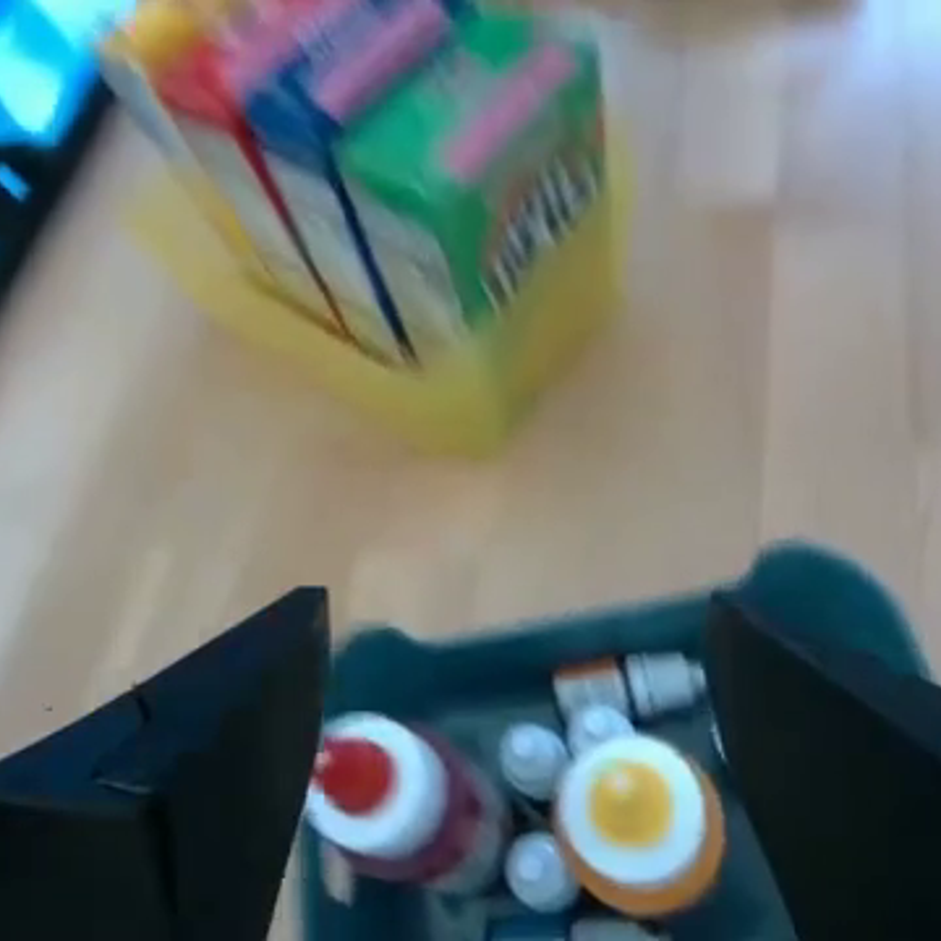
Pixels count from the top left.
The fingertips would draw level with the white cap located at <529, 746> after a forward move of 8.8 cm.
Laterally, the white cap located at <529, 746> lies away from the gripper tips by 1.4 cm right.
In the gripper's frame, the white cap located at <529, 746>'s up/down displacement from the approach line is 8.6 cm down.
